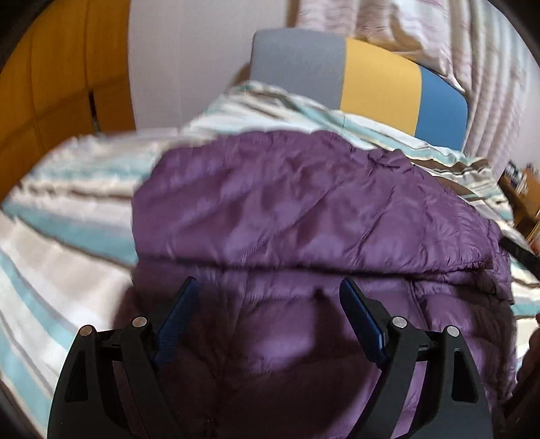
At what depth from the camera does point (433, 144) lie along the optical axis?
71.9 centimetres

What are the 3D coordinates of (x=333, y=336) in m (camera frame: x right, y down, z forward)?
(0.038, 0.066, 0.109)

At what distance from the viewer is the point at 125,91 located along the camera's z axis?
94.8 centimetres

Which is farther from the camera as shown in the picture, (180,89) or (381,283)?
(180,89)

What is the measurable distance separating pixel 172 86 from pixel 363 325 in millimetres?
1465

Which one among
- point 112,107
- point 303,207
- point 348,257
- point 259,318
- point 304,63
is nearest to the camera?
point 259,318

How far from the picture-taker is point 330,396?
0.079m

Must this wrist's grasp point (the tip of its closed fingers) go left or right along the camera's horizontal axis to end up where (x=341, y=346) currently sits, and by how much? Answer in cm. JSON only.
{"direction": "right", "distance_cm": 4.2}

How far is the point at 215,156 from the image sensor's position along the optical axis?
22.0 centimetres

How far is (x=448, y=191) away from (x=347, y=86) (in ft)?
2.072

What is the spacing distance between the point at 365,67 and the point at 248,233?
892mm

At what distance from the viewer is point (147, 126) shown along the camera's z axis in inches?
47.81

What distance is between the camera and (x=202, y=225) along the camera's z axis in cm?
15.0

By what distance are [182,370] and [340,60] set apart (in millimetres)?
960

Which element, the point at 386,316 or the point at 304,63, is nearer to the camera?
the point at 386,316

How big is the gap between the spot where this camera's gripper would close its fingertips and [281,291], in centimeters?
1.1

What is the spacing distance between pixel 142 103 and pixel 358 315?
1644mm

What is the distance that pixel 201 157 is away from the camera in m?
0.212

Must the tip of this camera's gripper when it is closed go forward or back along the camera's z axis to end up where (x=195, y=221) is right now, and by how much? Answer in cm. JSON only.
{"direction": "forward", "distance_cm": 2.2}

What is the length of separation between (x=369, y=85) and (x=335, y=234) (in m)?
0.837

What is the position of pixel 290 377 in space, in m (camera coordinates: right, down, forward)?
(0.011, 0.080, 0.089)

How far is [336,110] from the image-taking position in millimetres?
698

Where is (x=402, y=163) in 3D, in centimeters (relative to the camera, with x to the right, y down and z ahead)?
(22.3, -10.4, 28.9)

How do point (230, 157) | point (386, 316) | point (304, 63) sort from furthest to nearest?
point (304, 63), point (230, 157), point (386, 316)

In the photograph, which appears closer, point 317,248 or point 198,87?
point 317,248

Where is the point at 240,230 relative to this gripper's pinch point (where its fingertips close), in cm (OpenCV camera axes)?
(-2.1, -3.1, 1.6)

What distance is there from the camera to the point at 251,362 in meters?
0.095
